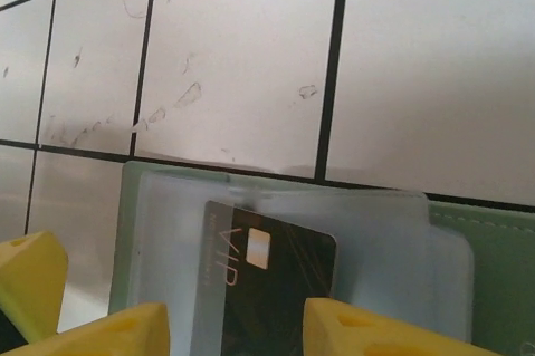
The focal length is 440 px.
left or right the dark credit card: right
fingertips to the dark credit card along approach axis: 3.7 centimetres
